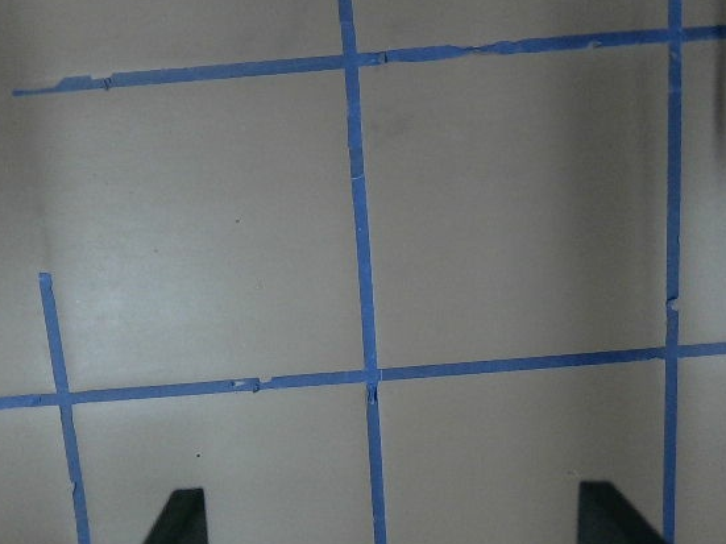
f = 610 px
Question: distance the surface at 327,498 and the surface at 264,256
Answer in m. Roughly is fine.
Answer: ~0.21m

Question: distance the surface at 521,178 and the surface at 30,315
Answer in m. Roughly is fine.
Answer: ~0.39m

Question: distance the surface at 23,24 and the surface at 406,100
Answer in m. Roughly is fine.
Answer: ~0.28m

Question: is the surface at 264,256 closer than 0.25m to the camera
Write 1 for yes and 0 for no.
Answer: 0

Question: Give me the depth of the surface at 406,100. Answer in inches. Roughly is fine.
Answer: ~18in

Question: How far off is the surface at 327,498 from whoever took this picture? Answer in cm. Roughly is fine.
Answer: ~50cm

